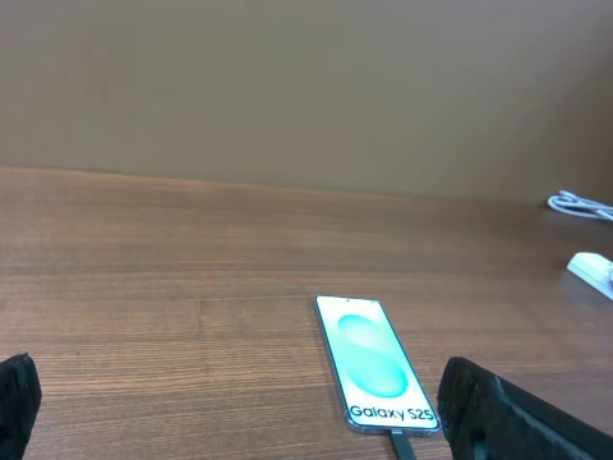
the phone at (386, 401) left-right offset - right by 4.2 inches
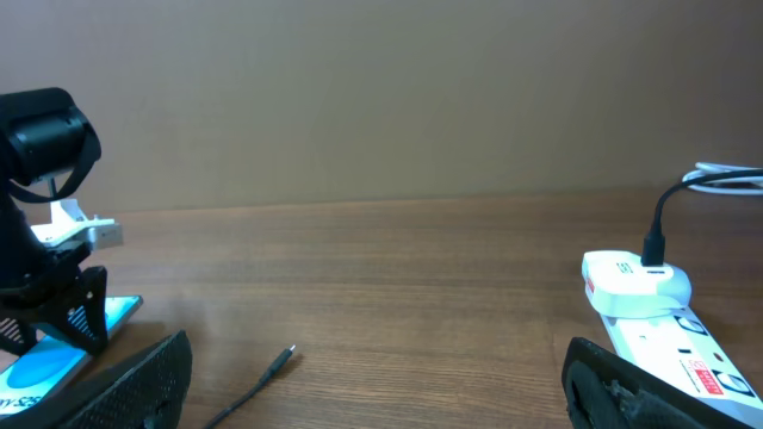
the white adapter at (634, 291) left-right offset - right by 7.7 inches
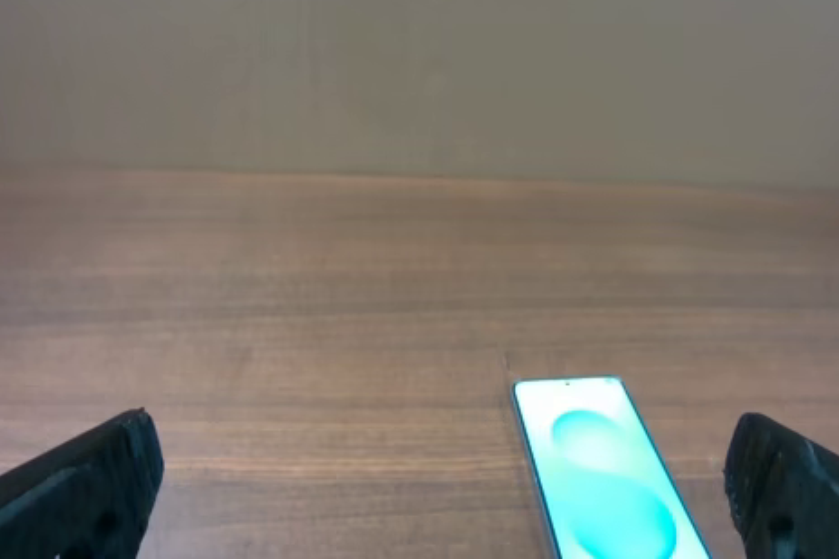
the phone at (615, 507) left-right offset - right by 3.1 inches
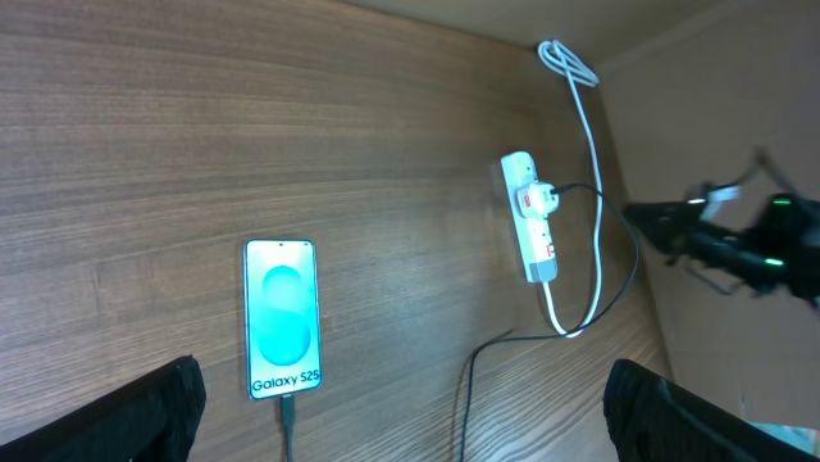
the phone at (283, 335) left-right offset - left by 4.7 inches
